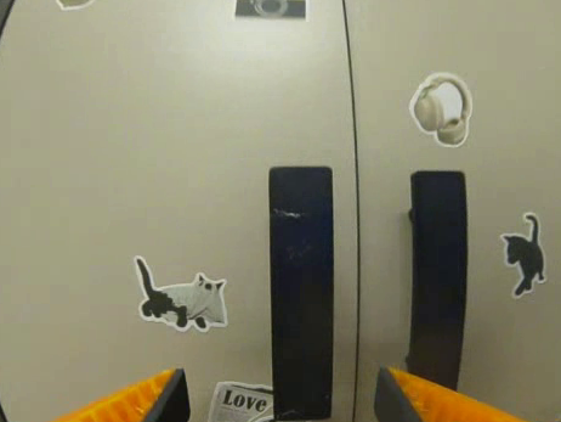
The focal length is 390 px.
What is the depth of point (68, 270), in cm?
19.1
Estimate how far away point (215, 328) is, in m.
0.19
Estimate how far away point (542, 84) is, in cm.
22.1
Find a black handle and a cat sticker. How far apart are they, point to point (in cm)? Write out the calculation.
Black handle: at (296, 183), depth ≈ 16.9 cm
Cat sticker: at (182, 304), depth ≈ 19.4 cm
Gap across the image ≈ 9.2 cm
Depth gap = 19.4 - 16.9 = 2.5 cm
Total distance = √(gap across the image² + depth gap²) = √(9.2² + 2.5²) = 9.5 cm
